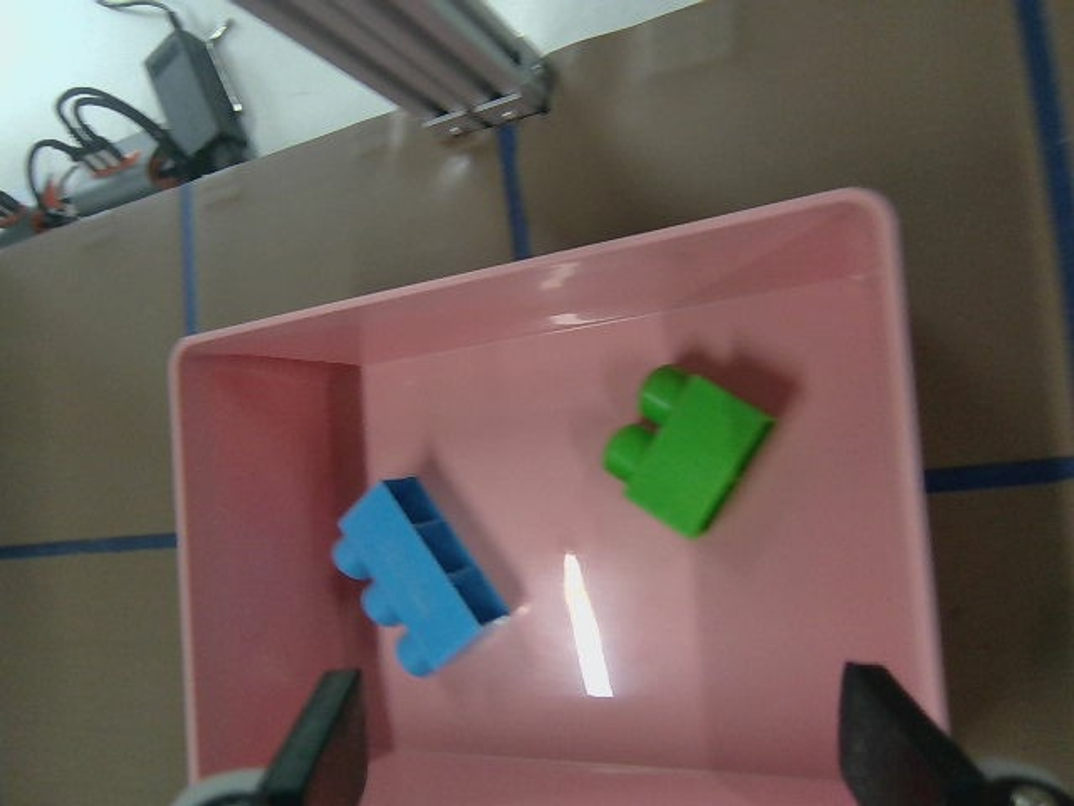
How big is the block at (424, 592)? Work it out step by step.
Physical size ≈ 9.4 cm
Opposite edges: (359, 500), (464, 648)
Size in pixels = √((464 − 359)² + (648 − 500)²) = 181 px
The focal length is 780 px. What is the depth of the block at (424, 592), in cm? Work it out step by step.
Depth = focal length × physical size ÷ size in pixels = 780 × 9.4 ÷ 181 = 40.5 cm
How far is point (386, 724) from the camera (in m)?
0.44
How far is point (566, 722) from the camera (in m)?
0.40
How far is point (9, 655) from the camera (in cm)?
59.6
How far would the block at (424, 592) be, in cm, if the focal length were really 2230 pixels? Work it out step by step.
Depth = focal length × physical size ÷ size in pixels = 2230 × 9.4 ÷ 181 = 115.8 cm
